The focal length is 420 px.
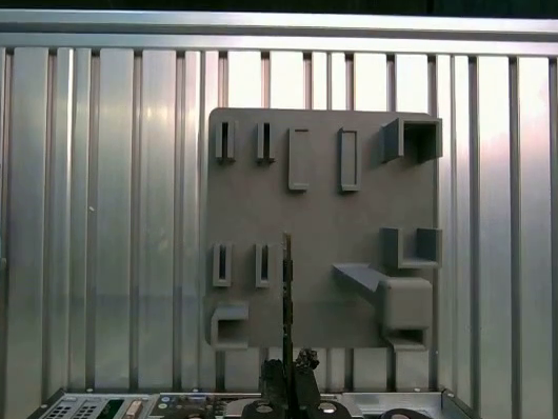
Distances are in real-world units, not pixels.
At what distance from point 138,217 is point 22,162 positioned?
0.386 ft

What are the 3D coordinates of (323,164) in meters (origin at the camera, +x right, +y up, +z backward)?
(0.041, 0.041, -0.384)

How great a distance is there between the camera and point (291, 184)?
37.0 centimetres

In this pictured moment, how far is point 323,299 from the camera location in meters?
0.383

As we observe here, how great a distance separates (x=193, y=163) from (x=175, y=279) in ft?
0.352

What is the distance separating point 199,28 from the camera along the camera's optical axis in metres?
0.385

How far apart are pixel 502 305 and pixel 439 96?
0.207m

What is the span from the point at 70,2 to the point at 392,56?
44.96 inches

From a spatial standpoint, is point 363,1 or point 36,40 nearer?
point 36,40

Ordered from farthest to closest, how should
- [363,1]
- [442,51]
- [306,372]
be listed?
[363,1]
[442,51]
[306,372]

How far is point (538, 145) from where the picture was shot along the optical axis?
0.407 m

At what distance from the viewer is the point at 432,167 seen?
15.50 inches

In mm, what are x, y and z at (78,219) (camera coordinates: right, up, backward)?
(-183, -9, -373)

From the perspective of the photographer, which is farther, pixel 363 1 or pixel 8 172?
pixel 363 1

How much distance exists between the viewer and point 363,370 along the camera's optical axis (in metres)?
0.391

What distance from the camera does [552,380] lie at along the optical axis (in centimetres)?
40.3

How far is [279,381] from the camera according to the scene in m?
0.142

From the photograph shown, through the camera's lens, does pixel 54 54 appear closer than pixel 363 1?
Yes

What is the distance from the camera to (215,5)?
1.202 meters

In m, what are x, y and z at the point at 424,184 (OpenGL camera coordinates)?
(0.135, 0.023, -0.392)

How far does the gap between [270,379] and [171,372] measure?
10.57 inches

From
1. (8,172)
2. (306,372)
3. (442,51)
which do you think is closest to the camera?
(306,372)

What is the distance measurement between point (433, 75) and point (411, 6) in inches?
39.20
